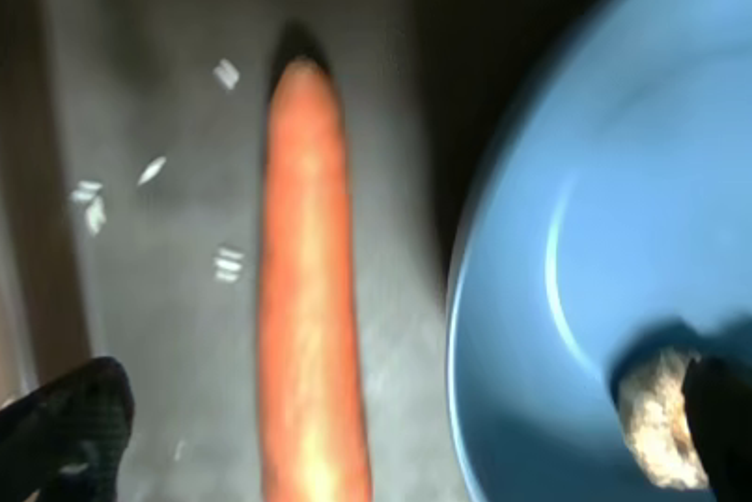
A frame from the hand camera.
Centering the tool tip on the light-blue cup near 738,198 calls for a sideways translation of 9.9 centimeters right.
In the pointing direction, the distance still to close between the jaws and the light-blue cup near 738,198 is 8.9 centimeters.
